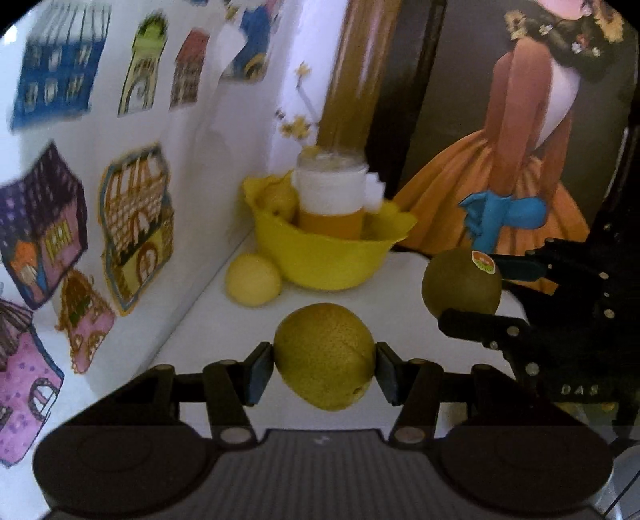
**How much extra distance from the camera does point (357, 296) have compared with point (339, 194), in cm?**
around 6.7 centimeters

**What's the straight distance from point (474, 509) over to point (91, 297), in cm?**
around 19.3 centimeters

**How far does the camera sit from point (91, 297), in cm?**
around 13.5 centimeters

